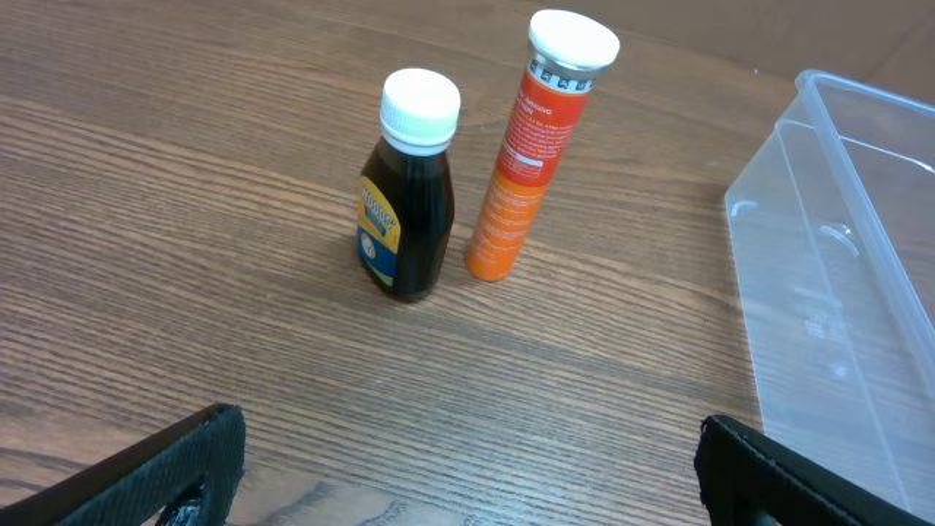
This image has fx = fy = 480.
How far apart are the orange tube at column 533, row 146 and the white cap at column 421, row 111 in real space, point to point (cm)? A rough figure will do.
approx. 5 cm
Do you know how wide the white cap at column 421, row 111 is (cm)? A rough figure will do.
approx. 3 cm
